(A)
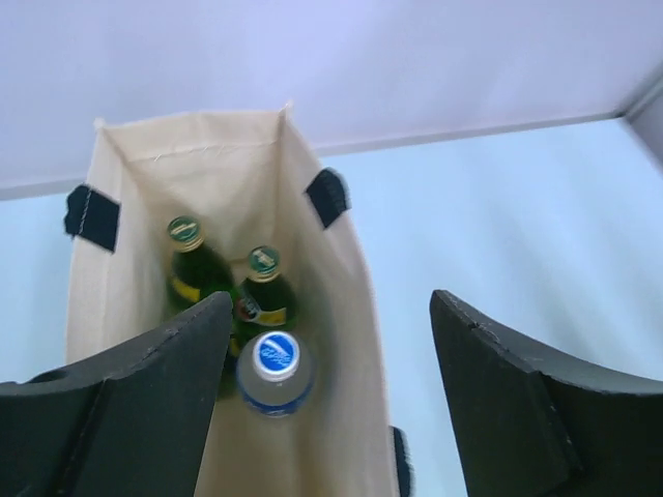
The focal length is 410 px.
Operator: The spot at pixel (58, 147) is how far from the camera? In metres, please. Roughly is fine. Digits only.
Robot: 0.51
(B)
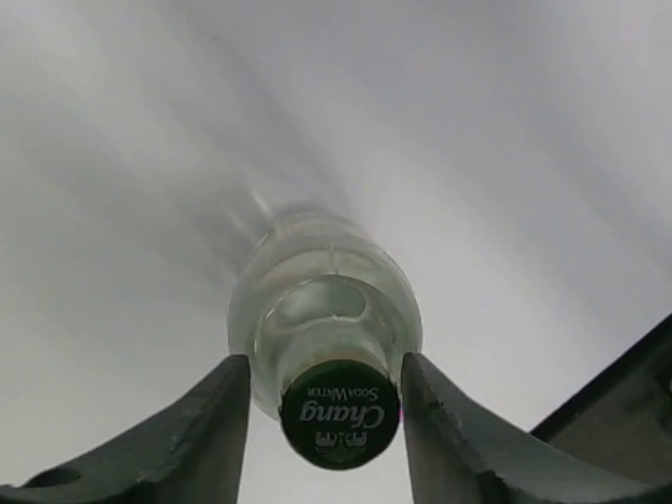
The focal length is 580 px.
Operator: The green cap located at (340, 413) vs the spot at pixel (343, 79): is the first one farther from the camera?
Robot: no
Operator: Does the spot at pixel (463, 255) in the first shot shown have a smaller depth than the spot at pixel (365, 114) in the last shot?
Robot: no
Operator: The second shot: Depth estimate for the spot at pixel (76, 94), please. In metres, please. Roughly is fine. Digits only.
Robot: 0.27
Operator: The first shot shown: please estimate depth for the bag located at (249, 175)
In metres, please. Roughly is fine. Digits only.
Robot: 0.35
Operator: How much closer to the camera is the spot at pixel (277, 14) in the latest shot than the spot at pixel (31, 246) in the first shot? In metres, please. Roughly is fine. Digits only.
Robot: 0.22
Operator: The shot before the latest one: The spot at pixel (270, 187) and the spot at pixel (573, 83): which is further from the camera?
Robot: spot at pixel (573, 83)
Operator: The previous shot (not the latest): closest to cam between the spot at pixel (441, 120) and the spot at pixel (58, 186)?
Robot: spot at pixel (58, 186)
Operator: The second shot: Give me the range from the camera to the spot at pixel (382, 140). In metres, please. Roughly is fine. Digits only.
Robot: 0.29
